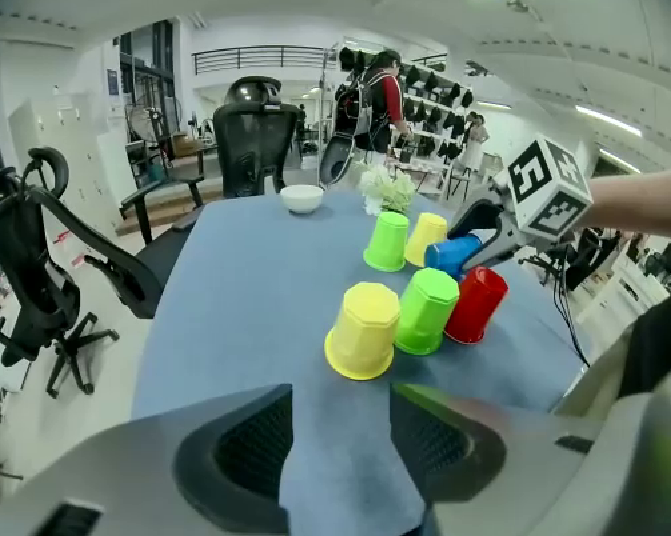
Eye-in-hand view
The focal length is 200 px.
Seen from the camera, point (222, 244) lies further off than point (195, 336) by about 155 mm.
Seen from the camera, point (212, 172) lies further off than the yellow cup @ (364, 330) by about 2897 mm.
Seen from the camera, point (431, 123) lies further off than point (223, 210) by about 1861 mm.
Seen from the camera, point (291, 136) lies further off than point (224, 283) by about 774 mm.
